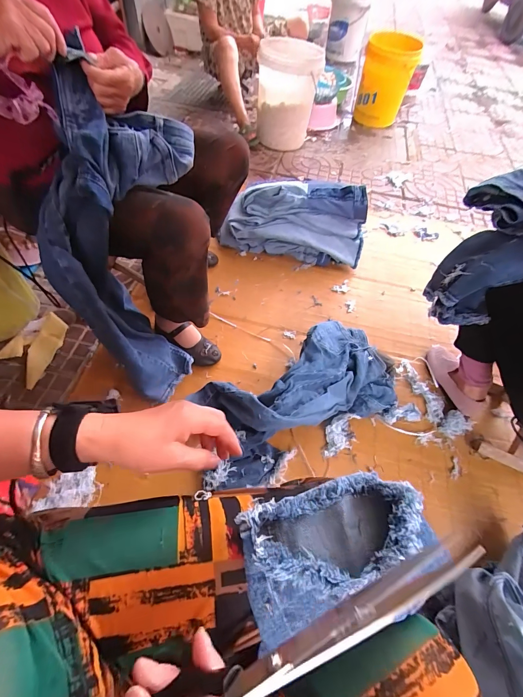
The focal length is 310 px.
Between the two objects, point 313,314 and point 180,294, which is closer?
point 180,294

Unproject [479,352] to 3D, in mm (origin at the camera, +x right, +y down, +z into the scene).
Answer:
(540, 9, 763)

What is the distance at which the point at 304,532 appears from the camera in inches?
9.83

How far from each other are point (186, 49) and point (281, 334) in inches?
90.49

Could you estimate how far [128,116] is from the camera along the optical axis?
0.540 m

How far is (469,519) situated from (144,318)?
95.1 cm

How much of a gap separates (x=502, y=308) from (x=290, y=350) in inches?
20.46

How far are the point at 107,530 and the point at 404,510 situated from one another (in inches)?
10.35

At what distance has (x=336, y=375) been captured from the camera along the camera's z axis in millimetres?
769

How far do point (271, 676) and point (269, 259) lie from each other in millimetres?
1110

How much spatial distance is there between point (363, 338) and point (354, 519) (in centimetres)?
74.1

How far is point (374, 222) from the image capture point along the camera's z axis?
4.175 ft

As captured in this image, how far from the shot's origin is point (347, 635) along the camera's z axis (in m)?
0.160

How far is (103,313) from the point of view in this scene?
1.986ft

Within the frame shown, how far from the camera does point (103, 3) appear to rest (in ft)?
1.936

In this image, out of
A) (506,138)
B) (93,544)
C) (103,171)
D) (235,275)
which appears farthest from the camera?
(506,138)

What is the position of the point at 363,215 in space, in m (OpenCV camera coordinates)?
(0.351, -0.458, 1.058)

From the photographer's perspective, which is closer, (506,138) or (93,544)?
(93,544)

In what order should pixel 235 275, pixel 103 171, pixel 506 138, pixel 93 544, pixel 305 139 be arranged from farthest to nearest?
1. pixel 506 138
2. pixel 305 139
3. pixel 235 275
4. pixel 103 171
5. pixel 93 544

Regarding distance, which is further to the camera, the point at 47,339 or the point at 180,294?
the point at 47,339

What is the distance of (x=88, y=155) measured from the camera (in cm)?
49.2

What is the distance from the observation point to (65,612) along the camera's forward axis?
0.803 ft

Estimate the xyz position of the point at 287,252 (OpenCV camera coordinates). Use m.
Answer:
(0.095, -0.350, 1.128)
